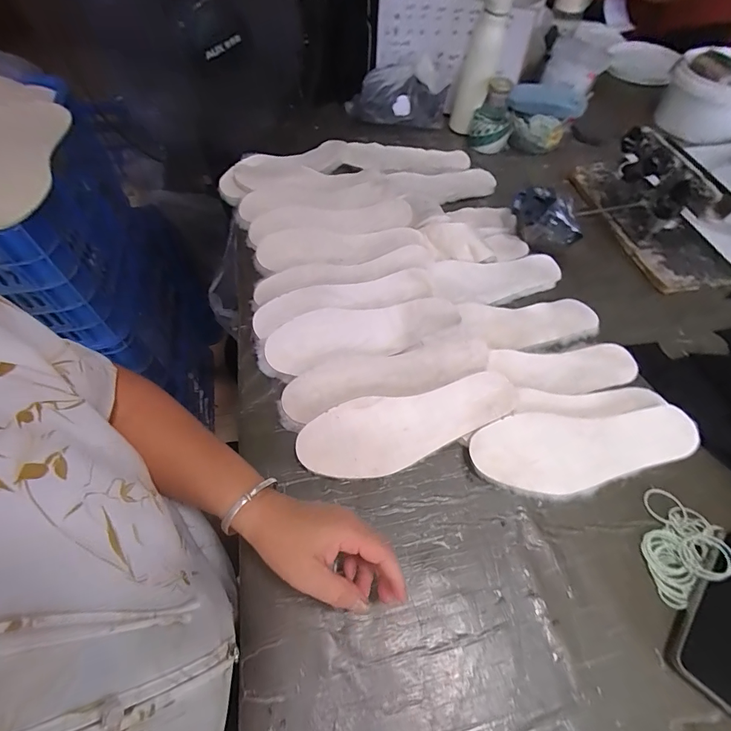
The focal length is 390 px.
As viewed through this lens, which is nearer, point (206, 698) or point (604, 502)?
point (206, 698)

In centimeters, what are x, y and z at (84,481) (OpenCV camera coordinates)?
(-16.5, 6.8, 22.7)

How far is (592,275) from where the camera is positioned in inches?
25.12

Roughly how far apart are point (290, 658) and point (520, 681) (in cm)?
20.9

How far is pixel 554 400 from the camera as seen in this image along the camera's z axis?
48.4 centimetres

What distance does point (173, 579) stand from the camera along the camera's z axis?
26.5 cm

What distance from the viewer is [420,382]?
1.651ft

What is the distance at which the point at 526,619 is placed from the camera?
1.227 ft

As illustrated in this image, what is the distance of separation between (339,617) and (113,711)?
0.20 m

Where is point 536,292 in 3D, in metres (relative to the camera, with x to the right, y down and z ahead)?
(0.271, -0.115, 0.612)

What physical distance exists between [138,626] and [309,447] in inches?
8.92

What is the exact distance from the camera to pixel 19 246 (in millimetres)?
571

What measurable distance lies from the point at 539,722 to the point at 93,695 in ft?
1.14

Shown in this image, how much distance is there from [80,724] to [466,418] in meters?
0.40

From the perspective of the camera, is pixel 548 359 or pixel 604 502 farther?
pixel 548 359

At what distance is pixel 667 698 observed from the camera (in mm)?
341

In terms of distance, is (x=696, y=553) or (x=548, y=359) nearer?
(x=696, y=553)

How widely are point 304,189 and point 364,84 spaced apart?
309 millimetres

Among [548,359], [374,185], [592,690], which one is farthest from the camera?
[374,185]

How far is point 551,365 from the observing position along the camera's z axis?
517 millimetres

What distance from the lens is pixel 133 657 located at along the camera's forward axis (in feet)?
0.74

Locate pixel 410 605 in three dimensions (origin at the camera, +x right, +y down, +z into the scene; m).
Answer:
(0.044, 0.235, 0.378)

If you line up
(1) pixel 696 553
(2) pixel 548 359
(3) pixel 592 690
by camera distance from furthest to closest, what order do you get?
1. (2) pixel 548 359
2. (1) pixel 696 553
3. (3) pixel 592 690
